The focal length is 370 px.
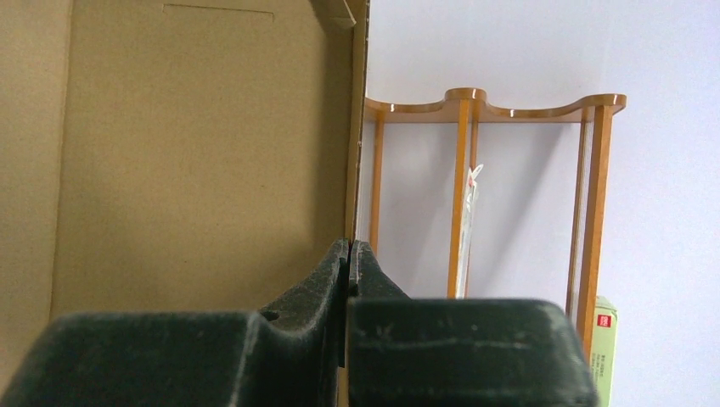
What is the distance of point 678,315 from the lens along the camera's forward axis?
0.490 meters

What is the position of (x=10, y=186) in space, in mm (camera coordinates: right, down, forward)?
(-138, -6, 141)

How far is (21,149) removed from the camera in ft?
0.474

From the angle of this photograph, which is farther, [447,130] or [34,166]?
[447,130]

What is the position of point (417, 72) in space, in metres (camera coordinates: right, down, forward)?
(0.071, -0.181, 0.514)

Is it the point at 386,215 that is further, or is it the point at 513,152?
the point at 386,215

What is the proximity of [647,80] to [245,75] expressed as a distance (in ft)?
1.553

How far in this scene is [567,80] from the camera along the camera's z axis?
1.498 feet

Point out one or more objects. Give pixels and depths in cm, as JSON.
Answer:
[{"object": "rack", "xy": [463, 169], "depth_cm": 37.9}, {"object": "upright panel", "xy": [204, 169], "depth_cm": 16.3}]

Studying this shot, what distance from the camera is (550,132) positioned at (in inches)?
19.43

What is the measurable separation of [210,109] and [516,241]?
492 millimetres

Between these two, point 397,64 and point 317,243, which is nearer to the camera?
point 317,243

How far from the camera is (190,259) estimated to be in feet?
0.538

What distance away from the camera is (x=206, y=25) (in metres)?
0.163

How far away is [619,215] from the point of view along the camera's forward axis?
18.84 inches

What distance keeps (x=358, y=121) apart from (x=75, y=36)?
0.424 feet

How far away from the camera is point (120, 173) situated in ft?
0.519

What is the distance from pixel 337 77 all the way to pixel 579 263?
1.250ft
